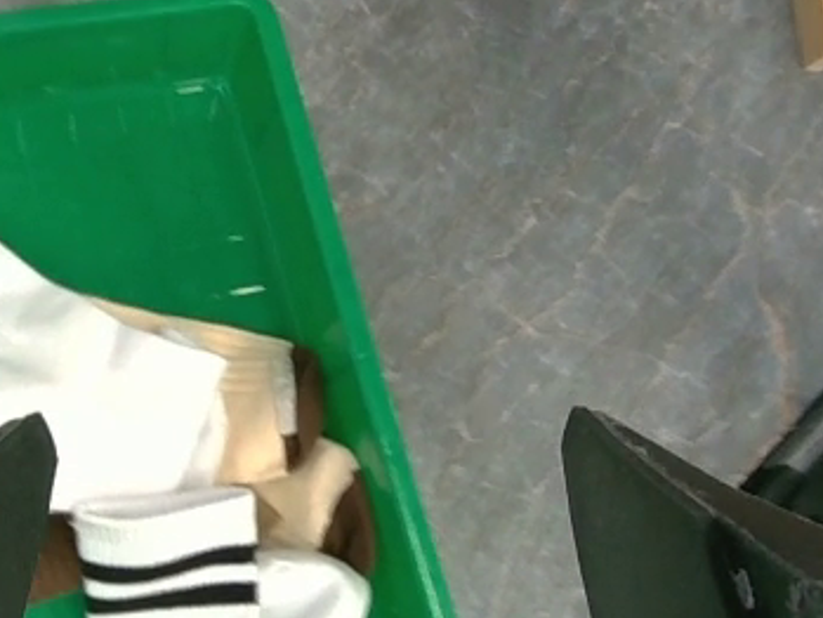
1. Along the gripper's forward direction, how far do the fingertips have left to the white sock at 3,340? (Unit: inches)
About 6.3 inches.
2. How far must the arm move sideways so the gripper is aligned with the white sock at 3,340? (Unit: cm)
13.0 centimetres left.
